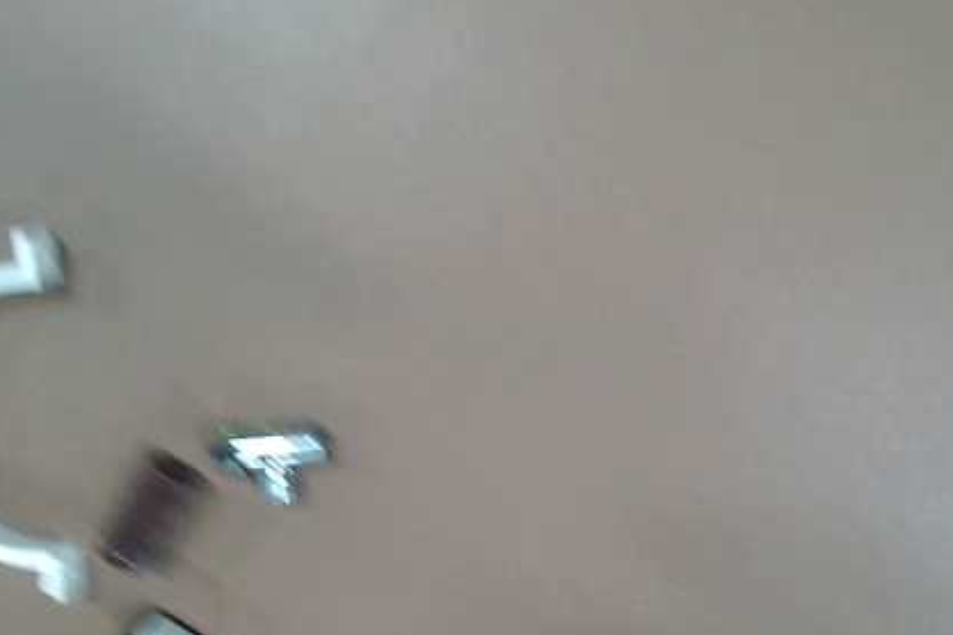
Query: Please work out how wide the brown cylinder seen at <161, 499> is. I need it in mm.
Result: 32 millimeters
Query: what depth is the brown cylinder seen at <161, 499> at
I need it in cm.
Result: 47.1 centimeters
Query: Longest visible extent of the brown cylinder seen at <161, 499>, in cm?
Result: 6.3 centimeters
